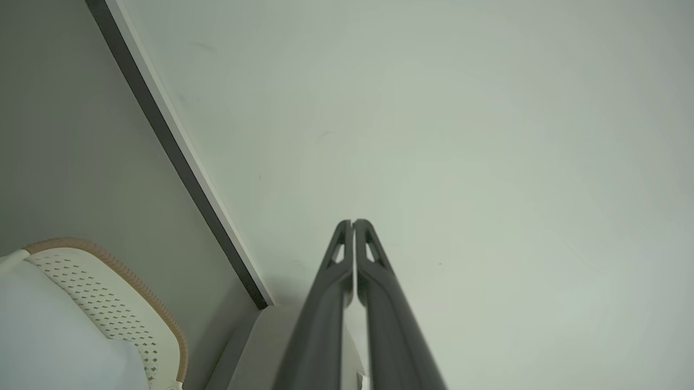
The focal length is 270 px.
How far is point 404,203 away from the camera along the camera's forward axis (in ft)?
2.09

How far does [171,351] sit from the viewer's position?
1.370 feet

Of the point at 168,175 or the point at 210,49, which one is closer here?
the point at 210,49

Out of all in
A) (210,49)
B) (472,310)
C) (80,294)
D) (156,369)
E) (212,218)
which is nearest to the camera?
(80,294)

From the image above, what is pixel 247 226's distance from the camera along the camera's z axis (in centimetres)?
72.1

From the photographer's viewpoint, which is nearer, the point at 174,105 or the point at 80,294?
the point at 80,294

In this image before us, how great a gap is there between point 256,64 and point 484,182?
0.54m

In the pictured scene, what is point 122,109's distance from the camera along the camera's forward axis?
0.52 m

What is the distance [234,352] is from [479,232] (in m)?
0.68

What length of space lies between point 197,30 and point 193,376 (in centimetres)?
74.2

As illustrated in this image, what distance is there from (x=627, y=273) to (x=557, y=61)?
0.62m

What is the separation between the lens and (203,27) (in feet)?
1.55

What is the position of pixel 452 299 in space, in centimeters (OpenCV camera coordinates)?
(32.3, 28.3, 80.3)

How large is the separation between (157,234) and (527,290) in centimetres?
97.1

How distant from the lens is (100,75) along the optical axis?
476 millimetres

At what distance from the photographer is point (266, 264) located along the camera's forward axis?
792 millimetres

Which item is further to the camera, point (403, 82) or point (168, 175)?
point (168, 175)

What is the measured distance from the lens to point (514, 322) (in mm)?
834

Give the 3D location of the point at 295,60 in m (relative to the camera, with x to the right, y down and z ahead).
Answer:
(-0.096, -0.276, 0.491)

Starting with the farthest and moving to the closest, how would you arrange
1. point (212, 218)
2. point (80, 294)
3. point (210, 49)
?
point (212, 218) → point (210, 49) → point (80, 294)

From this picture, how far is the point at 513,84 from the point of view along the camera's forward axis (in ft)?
1.57

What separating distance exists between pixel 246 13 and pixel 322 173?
0.33 meters

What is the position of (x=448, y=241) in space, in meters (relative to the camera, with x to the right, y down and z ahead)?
(0.263, 0.090, 0.687)
